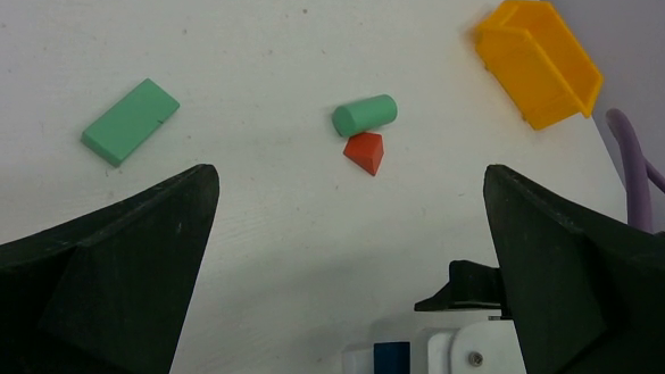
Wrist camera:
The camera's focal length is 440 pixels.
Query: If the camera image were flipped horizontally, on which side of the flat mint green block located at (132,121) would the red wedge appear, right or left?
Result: left
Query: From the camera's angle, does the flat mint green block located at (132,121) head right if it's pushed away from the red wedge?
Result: no
